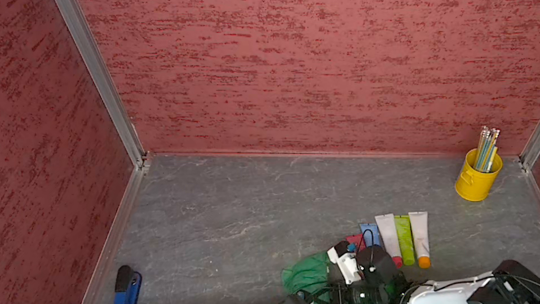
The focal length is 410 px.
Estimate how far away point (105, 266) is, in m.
1.042
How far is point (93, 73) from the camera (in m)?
1.017
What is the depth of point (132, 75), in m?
1.056
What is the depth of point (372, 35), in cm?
95.8
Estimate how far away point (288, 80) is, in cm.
105.7
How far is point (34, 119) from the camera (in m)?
0.815
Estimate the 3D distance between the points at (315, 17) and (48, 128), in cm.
62.2
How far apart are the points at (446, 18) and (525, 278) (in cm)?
64.4
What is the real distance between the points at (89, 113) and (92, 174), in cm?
15.3
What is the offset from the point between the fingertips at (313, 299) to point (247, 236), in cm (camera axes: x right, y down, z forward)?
-17.3, -12.6, 13.9
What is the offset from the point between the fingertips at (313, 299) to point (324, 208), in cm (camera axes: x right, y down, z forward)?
2.9, -19.5, 20.4
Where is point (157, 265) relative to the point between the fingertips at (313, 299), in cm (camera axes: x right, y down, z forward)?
-38.3, -6.0, 8.5
